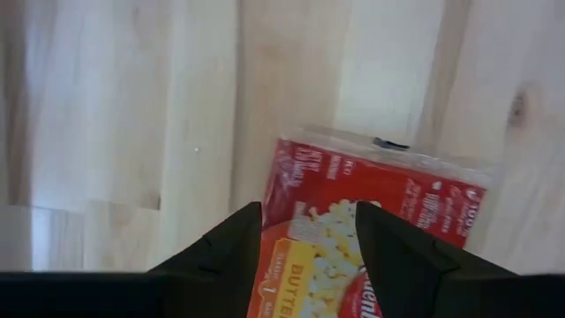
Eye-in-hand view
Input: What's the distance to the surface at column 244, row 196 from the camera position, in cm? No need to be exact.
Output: 15 centimetres
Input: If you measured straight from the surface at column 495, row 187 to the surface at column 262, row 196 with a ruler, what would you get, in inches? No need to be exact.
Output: 5 inches
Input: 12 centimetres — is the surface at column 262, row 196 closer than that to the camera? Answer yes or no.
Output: no
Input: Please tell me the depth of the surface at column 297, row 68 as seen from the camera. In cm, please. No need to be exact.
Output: 14 centimetres
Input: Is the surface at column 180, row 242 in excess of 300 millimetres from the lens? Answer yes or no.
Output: no
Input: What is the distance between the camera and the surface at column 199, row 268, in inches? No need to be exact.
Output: 2 inches
